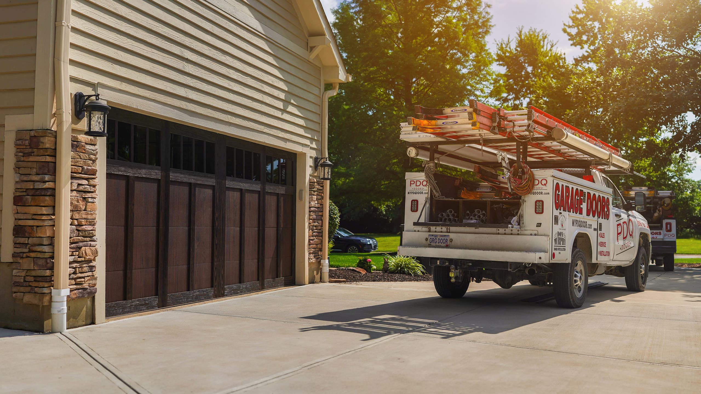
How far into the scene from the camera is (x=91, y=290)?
6.97 metres

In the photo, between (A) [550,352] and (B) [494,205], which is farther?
(B) [494,205]

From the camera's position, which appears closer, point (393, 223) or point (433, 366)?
point (433, 366)

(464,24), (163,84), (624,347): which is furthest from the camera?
(464,24)

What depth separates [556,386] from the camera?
15.3 feet

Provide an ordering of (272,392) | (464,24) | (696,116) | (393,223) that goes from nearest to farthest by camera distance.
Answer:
(272,392)
(696,116)
(464,24)
(393,223)

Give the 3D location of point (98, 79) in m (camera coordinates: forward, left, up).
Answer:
(7.16, 3.06, 1.43)

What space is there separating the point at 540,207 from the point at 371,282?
231 inches

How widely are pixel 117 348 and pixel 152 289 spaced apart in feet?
7.79

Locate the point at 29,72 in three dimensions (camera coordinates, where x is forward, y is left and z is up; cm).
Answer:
(666, 362, 141)

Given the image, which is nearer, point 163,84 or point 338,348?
point 338,348

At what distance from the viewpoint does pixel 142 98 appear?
7.86 m

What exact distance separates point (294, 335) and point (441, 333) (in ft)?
5.64

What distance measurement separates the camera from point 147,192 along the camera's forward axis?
8.06m

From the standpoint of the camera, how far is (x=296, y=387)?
15.0 ft

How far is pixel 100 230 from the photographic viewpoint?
23.4 feet

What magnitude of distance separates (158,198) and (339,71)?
584 cm

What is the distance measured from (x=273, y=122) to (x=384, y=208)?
112 ft

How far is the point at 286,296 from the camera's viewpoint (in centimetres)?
1024

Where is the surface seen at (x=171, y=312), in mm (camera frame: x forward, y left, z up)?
(8234, 2501, -1616)

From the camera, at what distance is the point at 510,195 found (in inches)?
362

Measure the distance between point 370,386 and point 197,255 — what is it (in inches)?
204

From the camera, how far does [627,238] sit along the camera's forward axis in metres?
11.3
